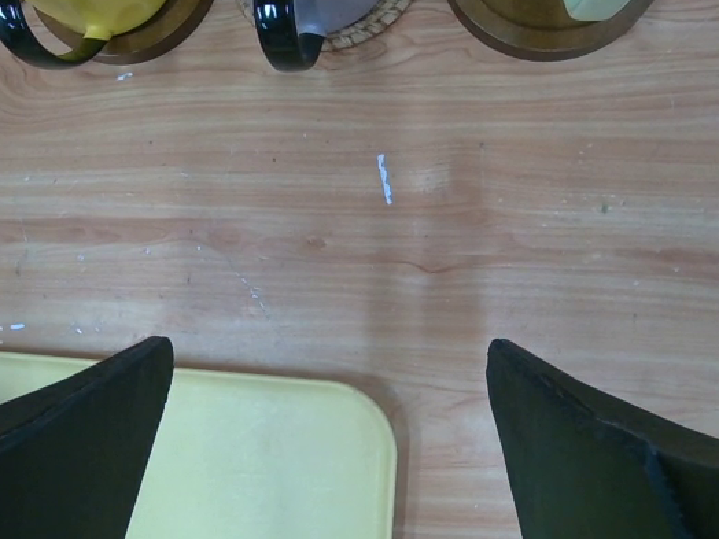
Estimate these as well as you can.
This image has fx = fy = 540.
nearer item, the point at column 4, row 446 vs the point at column 34, row 291: The point at column 4, row 446
the point at column 618, row 152 range from camera: 26.0 centimeters
the point at column 276, row 65 depth: 21.9 centimeters
the point at column 34, row 291 distance from the point at column 4, row 446: 25.2 centimeters
the point at column 535, row 129 camera distance: 26.5 centimeters
